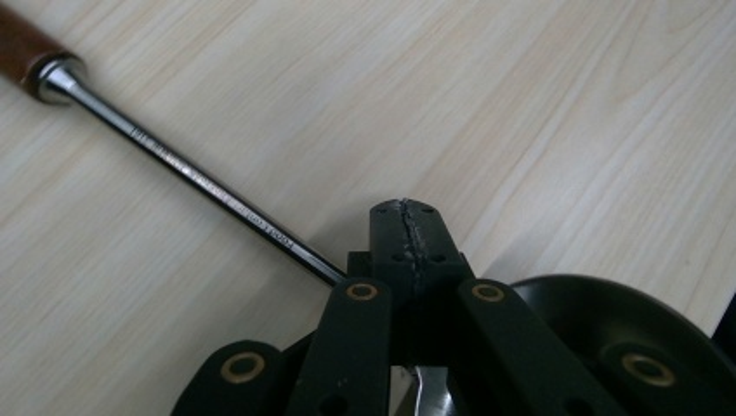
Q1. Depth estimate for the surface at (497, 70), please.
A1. 13.5 centimeters

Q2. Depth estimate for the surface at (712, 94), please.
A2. 14.3 centimeters

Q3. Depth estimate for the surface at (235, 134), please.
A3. 12.0 centimeters

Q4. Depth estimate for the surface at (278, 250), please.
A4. 11.5 centimeters

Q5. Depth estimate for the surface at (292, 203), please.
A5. 11.8 centimeters

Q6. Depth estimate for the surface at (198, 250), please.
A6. 11.3 centimeters

